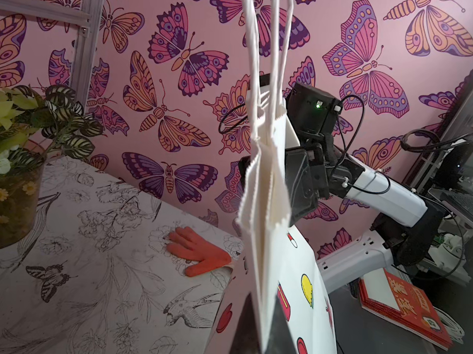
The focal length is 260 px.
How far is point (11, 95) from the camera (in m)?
0.539
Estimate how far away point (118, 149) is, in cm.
84.6
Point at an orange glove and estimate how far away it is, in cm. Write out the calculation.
Pixel: (189, 246)
Edge pixels: (169, 238), (214, 269)
Size in the image = sqrt((214 - 169)**2 + (269 - 238)**2) = 55 px
Real size ~ 14.4 cm
Distance = focal length * real size / size in the image = 260 * 14.4 / 55 = 68.1 cm
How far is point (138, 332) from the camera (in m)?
0.481
